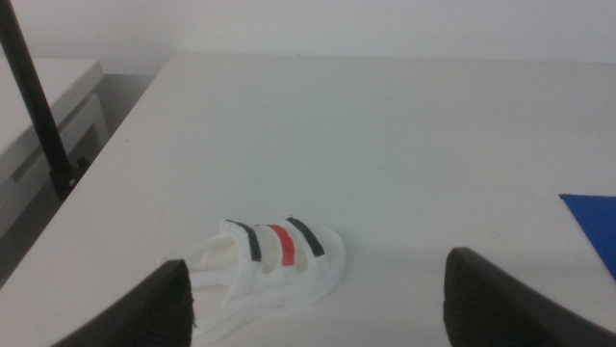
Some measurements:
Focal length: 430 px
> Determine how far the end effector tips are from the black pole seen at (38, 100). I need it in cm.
41.5 cm.
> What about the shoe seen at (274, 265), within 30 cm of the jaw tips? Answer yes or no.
Yes.
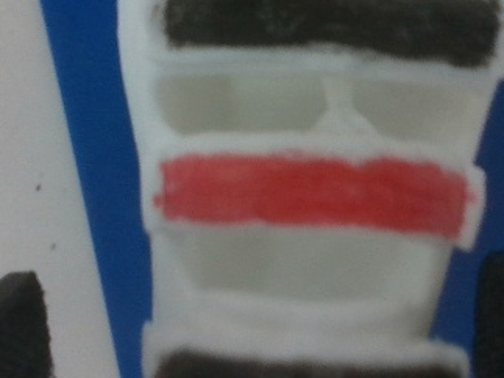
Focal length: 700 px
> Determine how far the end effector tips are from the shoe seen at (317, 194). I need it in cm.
4.1 cm.
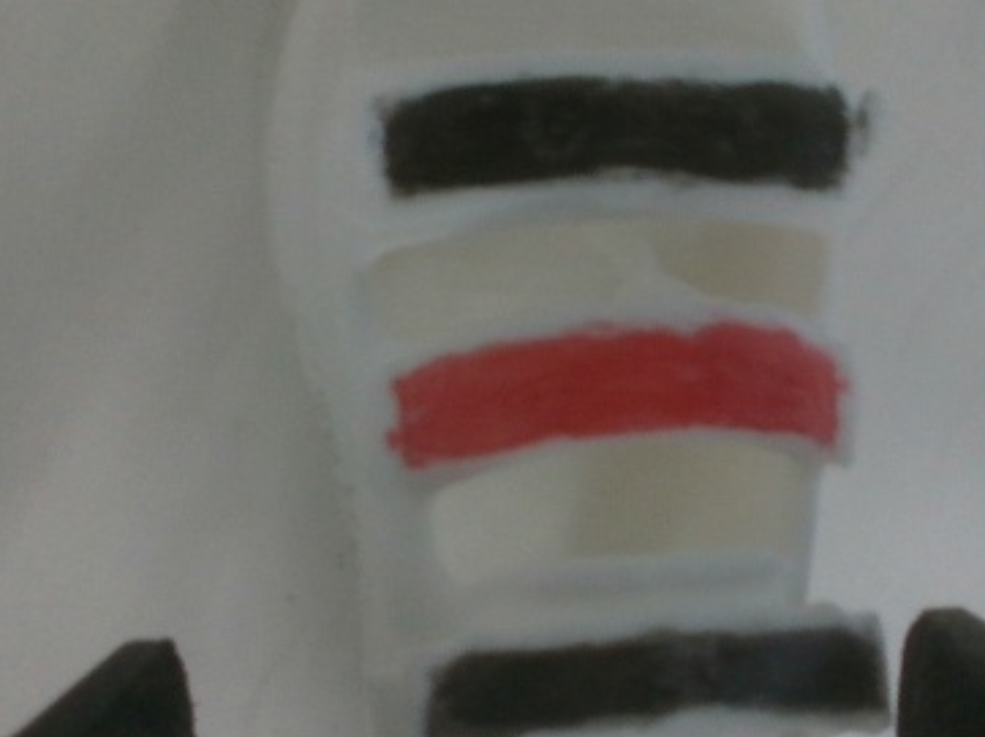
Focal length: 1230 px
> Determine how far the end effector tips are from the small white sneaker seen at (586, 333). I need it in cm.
3.9 cm.
